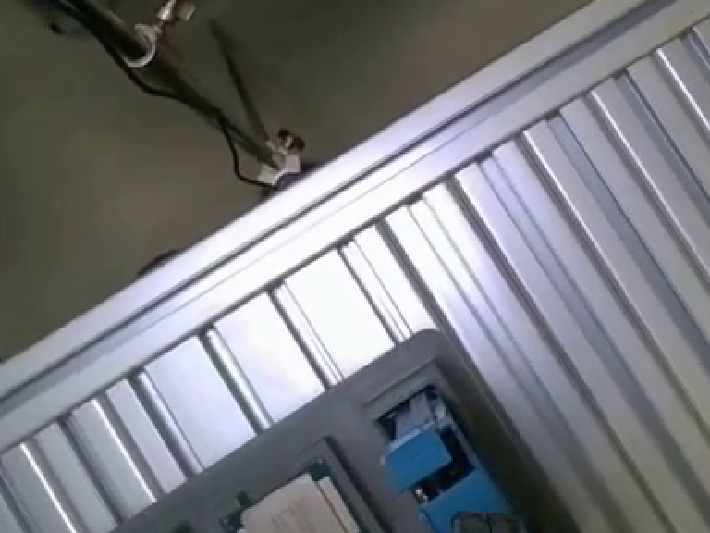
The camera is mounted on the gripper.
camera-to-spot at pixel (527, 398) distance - 13.4 in.
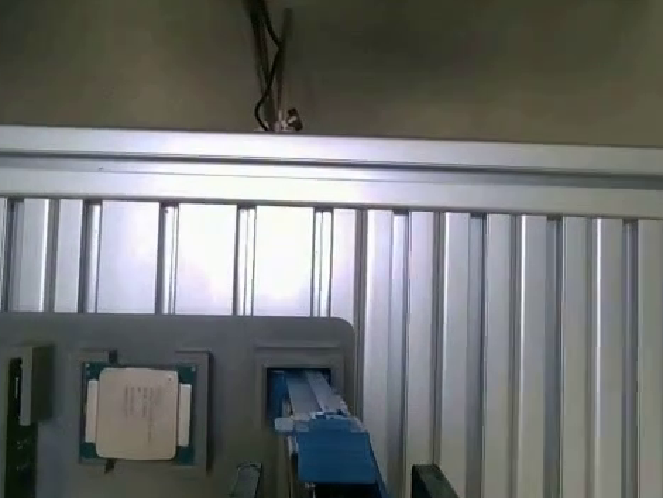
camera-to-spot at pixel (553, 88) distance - 46.7 in.
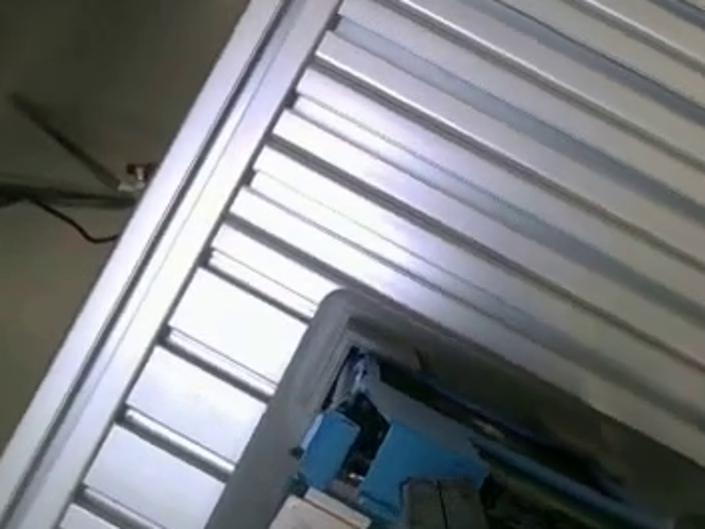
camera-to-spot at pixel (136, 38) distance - 46.5 in.
